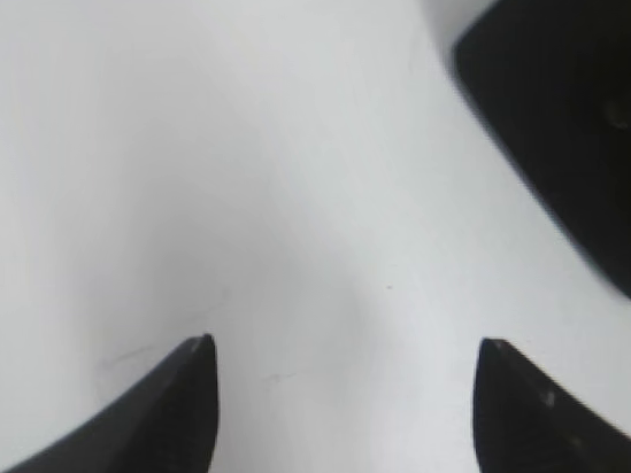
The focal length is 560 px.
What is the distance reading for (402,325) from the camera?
0.247 metres

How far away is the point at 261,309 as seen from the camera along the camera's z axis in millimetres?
255

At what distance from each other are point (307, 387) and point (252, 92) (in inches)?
5.37

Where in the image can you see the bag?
[598,118]

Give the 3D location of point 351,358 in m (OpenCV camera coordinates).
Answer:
(0.016, 0.054, 0.249)

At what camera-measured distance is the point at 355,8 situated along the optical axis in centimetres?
26.1

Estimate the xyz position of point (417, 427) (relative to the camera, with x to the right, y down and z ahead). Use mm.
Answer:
(44, 82, 244)

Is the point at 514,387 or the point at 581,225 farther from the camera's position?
the point at 581,225

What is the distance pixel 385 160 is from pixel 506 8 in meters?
0.084

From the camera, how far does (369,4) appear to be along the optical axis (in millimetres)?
261

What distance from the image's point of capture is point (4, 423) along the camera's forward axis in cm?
26.4

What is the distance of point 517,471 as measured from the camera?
0.310 ft

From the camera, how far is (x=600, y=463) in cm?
7.3

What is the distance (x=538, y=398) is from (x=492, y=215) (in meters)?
0.166

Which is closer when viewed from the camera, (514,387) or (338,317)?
(514,387)

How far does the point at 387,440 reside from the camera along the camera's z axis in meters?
0.245

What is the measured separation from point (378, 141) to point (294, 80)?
1.91 inches
